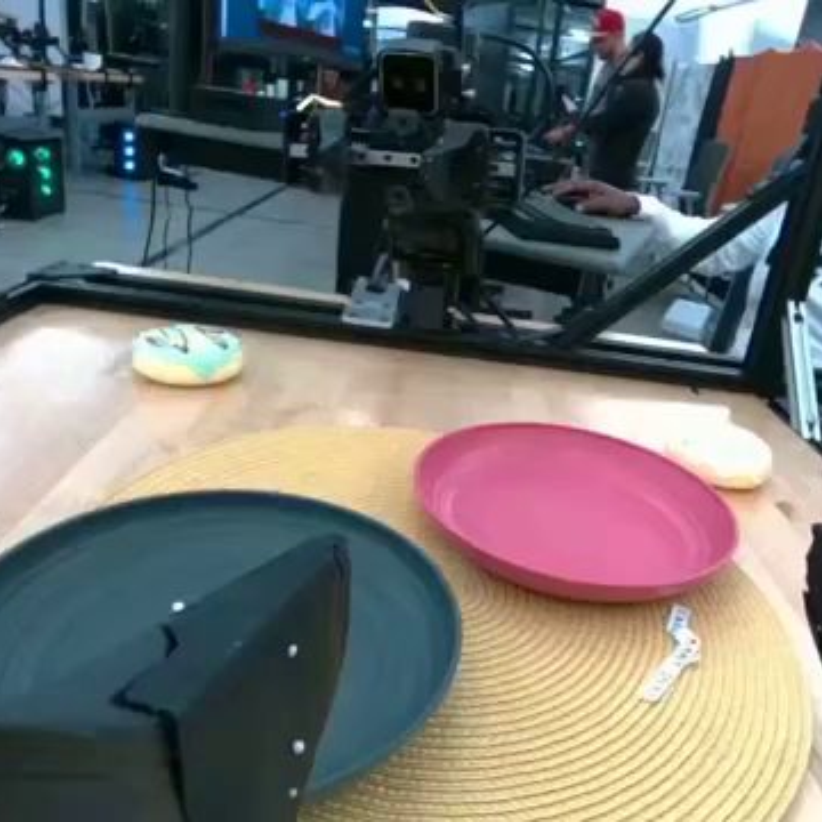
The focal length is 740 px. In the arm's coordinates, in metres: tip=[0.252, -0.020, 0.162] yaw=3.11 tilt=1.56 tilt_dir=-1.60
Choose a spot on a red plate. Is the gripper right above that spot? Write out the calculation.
Red plate: pixel (581, 514)
Spot straight below the gripper: below the image
Offset right in the image ≈ 0.063 m
Offset up in the image ≈ 0.327 m
Image right, in the arm's axes = (cos(yaw), sin(yaw)) = (cos(3.11), sin(3.11)) = (-1.000, 0.032)
Image up, in the arm's axes = (-sin(yaw), cos(yaw)) = (-0.032, -1.000)
Move = offset right × image right + offset up × image up = 0.063 × (-1.000, 0.032) + 0.327 × (-0.032, -1.000) = (-0.073, -0.325) m
New position = tip + move = (0.252, -0.020) + (-0.073, -0.325) = (0.179, -0.345) m
Length of the move = √((-0.073)² + (-0.325)²) = 0.333 m
Lined up (within 0.02 m)? 0.333 ≥ 0.02, so no
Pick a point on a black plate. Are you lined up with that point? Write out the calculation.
Black plate: pixel (94, 578)
Spot straight below the gripper: below the image
Offset right in the image ≈ -0.171 m
Offset up in the image ≈ 0.184 m
Image right, in the arm's axes = (cos(yaw), sin(yaw)) = (cos(3.11), sin(3.11)) = (-1.000, 0.032)
Image up, in the arm's axes = (-sin(yaw), cos(yaw)) = (-0.032, -1.000)
Move = offset right × image right + offset up × image up = -0.171 × (-1.000, 0.032) + 0.184 × (-0.032, -1.000) = (0.165, -0.189) m
New position = tip + move = (0.252, -0.020) + (0.165, -0.189) = (0.417, -0.209) m
Length of the move = √(0.165² + (-0.189)²) = 0.251 m
Lined up (within 0.02 m)? 0.251 ≥ 0.02, so no
